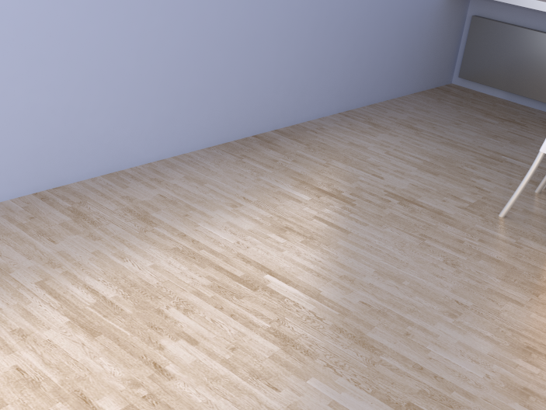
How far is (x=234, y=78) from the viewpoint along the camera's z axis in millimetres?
3580

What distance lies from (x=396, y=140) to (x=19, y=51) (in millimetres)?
2255

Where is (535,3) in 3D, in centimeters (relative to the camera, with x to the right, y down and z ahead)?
(180, -138, 455)

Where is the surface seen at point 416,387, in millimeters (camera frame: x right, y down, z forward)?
(428, 544, 2052)

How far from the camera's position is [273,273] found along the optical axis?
255 centimetres

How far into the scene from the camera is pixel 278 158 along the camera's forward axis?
11.8ft

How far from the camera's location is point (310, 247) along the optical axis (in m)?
2.77

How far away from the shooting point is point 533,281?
2.71m

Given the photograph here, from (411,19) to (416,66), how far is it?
42 centimetres

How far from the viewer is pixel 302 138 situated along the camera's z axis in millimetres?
3925

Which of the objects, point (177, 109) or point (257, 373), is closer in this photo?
point (257, 373)

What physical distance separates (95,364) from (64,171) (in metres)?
1.22

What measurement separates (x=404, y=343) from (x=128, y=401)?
889 millimetres

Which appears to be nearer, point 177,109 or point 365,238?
point 365,238

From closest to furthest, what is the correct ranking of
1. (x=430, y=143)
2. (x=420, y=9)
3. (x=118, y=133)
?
(x=118, y=133), (x=430, y=143), (x=420, y=9)

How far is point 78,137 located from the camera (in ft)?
9.77

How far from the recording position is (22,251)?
98.4 inches

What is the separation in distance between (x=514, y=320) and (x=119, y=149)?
6.07ft

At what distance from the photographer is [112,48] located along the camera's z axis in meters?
2.94

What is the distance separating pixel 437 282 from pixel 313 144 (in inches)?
57.2

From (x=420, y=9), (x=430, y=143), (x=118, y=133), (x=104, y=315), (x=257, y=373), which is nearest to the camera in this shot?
(x=257, y=373)

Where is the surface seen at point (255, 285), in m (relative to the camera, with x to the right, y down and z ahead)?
(-0.06, 0.28, 2.47)

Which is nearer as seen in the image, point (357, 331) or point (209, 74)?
point (357, 331)
